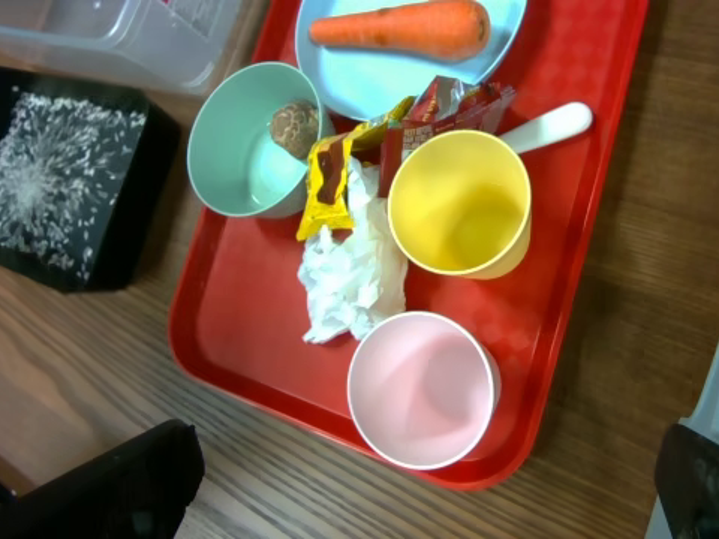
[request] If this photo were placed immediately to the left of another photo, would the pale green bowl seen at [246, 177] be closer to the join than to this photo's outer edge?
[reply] no
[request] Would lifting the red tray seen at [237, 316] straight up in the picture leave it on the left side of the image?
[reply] yes
